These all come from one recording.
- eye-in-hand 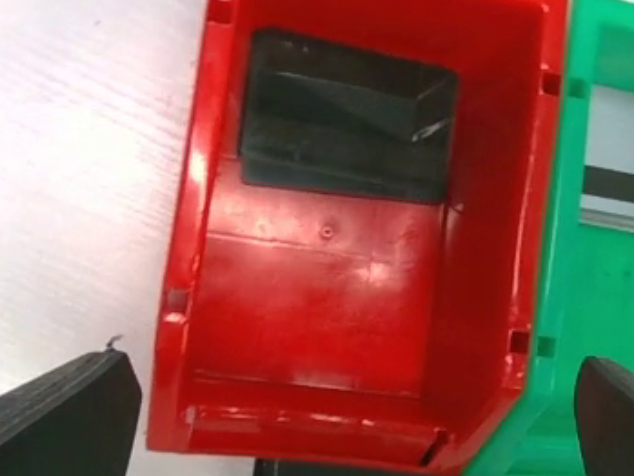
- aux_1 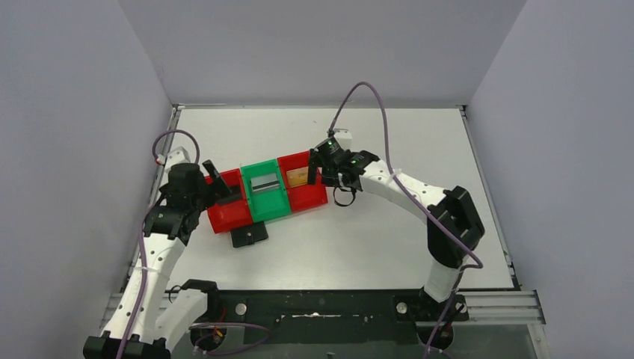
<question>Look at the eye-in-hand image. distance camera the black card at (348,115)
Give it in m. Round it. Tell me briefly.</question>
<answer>Depth: 0.32 metres.</answer>
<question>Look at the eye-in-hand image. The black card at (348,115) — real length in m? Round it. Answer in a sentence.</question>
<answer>It comes to about 0.09 metres.</answer>
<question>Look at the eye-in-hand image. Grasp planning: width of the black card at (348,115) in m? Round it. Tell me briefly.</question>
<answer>Probably around 0.06 metres.</answer>
